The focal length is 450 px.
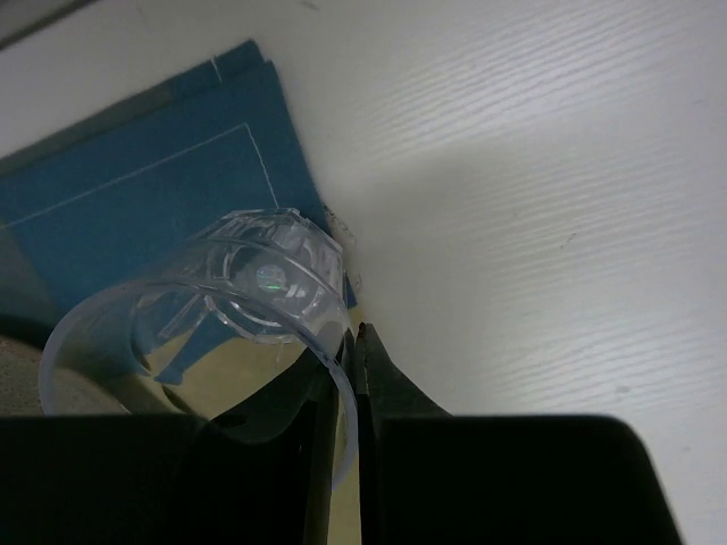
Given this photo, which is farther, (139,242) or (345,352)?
(139,242)

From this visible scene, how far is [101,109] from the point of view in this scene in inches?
8.02

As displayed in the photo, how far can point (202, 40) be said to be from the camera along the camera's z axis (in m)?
0.19

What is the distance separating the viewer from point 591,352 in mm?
198

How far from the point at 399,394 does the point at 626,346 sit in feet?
0.50

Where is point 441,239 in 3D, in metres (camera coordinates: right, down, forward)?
(0.033, -0.016, 0.195)

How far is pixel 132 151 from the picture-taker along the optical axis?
0.20 metres

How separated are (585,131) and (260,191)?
5.39 inches

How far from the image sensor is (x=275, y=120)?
19.1cm

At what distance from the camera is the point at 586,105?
173mm

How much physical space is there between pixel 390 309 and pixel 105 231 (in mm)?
144

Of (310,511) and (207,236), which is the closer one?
(310,511)

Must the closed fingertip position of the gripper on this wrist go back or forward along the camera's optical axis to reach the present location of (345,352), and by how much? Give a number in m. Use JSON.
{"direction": "back", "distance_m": 0.033}

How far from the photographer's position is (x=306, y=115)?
189mm

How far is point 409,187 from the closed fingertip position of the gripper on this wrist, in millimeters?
74

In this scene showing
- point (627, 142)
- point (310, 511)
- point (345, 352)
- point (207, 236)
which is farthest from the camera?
point (207, 236)

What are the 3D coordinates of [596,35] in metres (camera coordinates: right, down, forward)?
(0.087, -0.090, 0.166)

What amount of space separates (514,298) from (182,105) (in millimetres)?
168

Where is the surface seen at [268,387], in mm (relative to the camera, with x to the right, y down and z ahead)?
(-20, 23, 93)

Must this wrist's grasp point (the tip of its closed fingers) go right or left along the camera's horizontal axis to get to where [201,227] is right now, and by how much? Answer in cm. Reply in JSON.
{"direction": "left", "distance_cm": 7.2}

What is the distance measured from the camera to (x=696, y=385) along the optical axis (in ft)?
0.64

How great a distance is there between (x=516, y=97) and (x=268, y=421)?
0.16 meters

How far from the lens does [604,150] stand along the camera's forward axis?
0.18 metres

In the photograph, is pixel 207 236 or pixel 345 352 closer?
pixel 345 352

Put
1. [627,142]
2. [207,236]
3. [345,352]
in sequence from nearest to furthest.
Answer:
[345,352]
[627,142]
[207,236]

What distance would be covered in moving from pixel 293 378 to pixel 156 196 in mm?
152

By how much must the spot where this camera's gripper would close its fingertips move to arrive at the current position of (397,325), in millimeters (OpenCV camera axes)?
(20, 4, 59)
